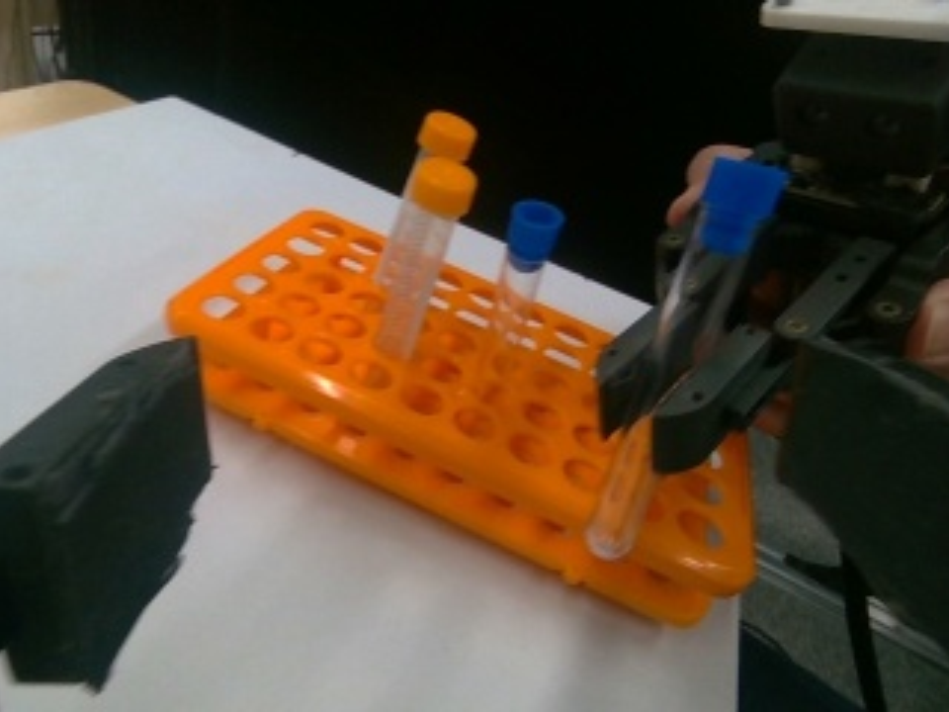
Q1. 4 centimeters of clearance, enough for the blue cap at pixel <742, 188>? (yes/no)
A1. Yes.

